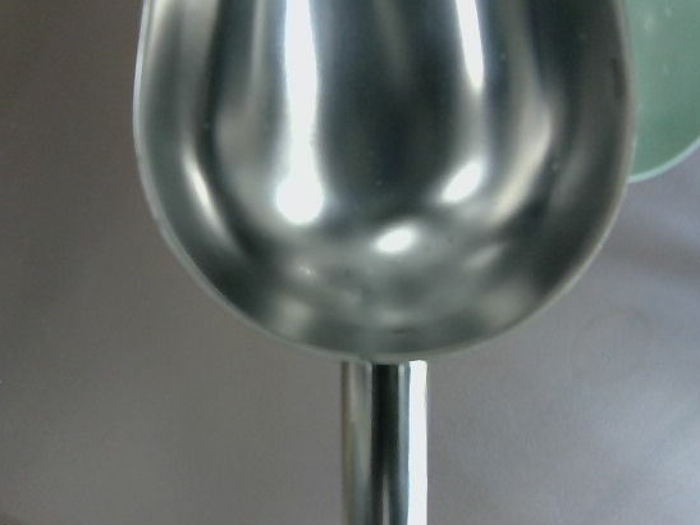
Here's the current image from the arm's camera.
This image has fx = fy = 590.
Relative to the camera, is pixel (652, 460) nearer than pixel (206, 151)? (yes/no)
no
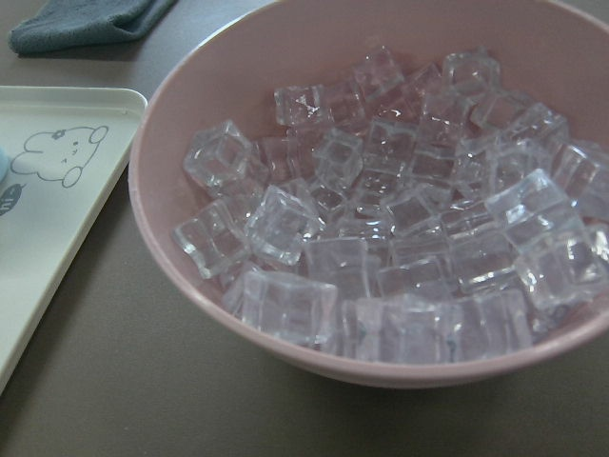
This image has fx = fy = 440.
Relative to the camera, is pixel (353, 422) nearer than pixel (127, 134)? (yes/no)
yes
